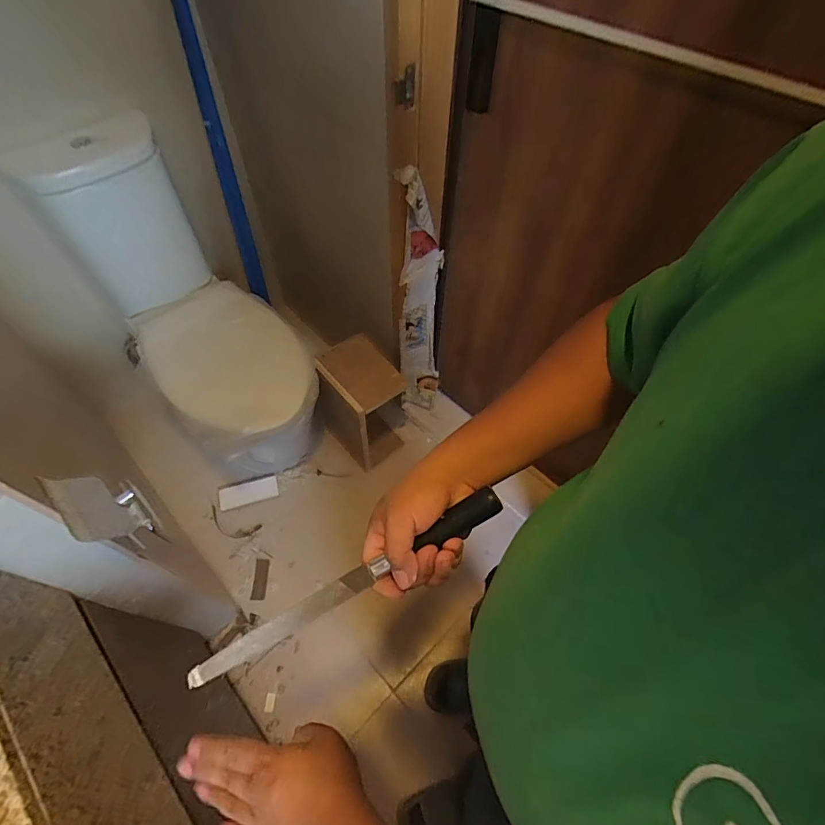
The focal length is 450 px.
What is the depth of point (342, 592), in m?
0.390
